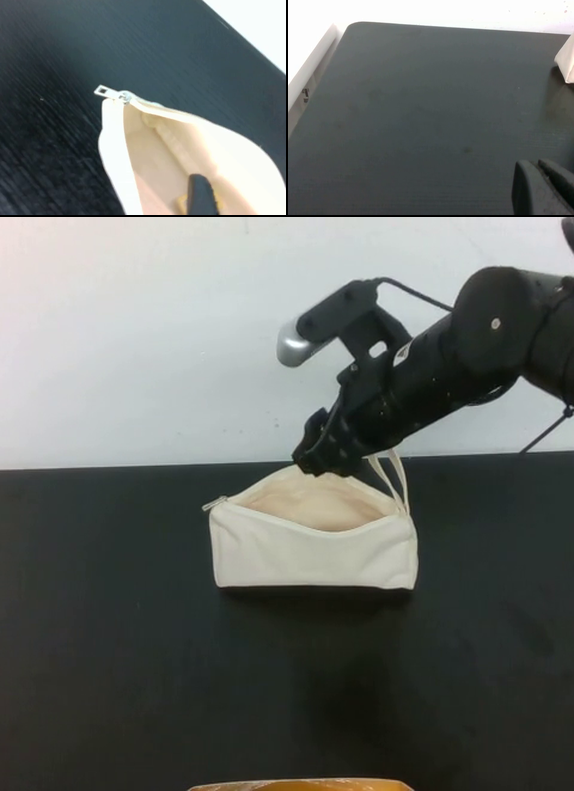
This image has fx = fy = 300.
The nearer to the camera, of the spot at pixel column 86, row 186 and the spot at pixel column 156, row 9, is the spot at pixel column 86, row 186.
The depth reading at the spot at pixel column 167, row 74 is 33 cm.
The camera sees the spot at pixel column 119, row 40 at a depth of 35 cm.
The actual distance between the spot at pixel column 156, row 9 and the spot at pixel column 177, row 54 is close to 7 cm.
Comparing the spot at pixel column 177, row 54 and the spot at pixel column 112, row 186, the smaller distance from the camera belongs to the spot at pixel column 112, row 186.
